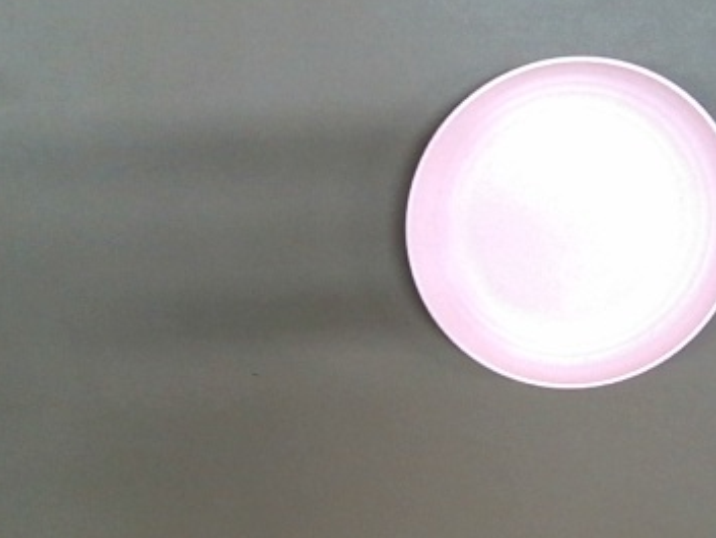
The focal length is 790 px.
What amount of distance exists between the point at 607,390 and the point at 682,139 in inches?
6.52

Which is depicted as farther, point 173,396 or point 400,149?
point 173,396

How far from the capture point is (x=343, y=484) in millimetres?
536

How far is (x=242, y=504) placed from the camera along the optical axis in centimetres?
55.1

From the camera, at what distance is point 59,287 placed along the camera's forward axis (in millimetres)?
529

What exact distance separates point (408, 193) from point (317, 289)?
0.278ft

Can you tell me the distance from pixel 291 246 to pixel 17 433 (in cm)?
23.9

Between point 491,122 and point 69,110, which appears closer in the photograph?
point 491,122

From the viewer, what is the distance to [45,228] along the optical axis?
0.520m

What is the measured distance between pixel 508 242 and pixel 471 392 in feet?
0.344

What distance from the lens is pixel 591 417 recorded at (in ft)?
1.636

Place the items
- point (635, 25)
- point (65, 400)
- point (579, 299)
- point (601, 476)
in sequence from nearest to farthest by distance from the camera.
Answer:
point (635, 25), point (579, 299), point (601, 476), point (65, 400)

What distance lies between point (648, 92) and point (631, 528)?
0.950 feet

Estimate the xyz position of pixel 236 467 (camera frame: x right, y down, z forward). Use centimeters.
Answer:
(-8.2, 13.6, 54.4)

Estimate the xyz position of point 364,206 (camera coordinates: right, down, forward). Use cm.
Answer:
(0.5, -3.9, 48.6)

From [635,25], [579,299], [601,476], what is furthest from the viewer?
[601,476]

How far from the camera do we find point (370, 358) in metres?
0.510

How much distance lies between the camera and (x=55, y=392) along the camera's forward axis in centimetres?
54.9

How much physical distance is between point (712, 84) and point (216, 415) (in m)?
0.376

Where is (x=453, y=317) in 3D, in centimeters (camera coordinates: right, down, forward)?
(5.9, 3.0, 47.6)

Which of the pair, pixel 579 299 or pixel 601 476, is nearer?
pixel 579 299

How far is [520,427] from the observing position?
50.7 centimetres

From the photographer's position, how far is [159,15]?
1.561 feet
